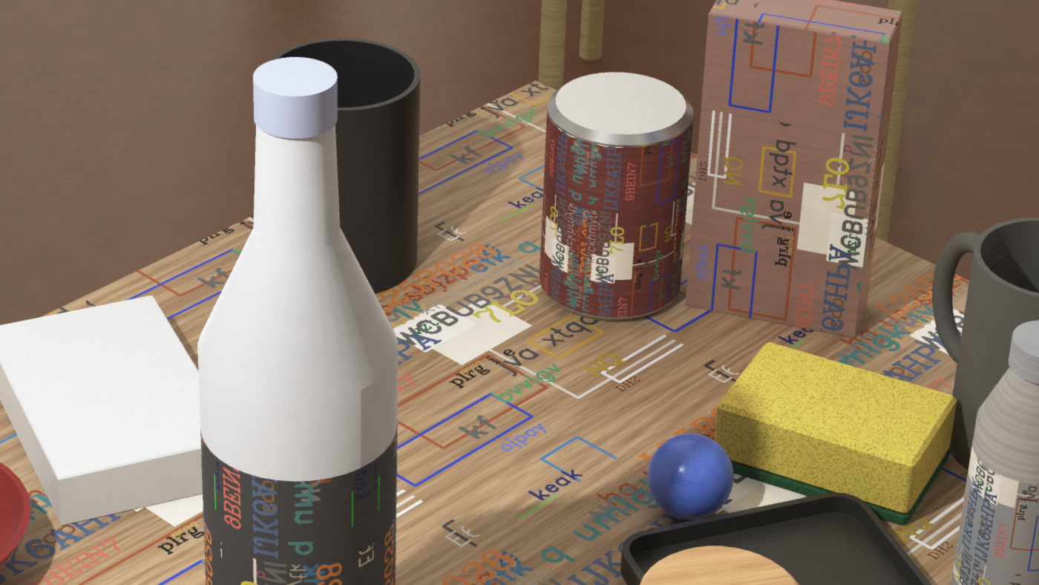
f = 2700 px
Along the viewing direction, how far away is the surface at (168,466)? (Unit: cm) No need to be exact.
Around 124 cm.
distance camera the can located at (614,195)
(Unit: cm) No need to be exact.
134 cm or so.
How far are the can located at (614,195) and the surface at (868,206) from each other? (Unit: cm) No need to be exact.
Just about 13 cm.
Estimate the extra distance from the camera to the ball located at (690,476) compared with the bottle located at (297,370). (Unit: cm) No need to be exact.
The ball located at (690,476) sits 23 cm further back.
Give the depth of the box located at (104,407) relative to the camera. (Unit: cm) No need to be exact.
Maybe 126 cm.
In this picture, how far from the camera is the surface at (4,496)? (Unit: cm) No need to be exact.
About 121 cm from the camera.
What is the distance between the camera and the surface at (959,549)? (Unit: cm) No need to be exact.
Looks like 118 cm.
